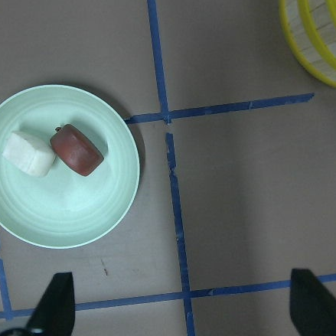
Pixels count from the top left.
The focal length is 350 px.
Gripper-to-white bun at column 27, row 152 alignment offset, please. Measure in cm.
left by 15.6, then up by 3.1
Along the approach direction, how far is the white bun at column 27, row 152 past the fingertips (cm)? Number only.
24.9
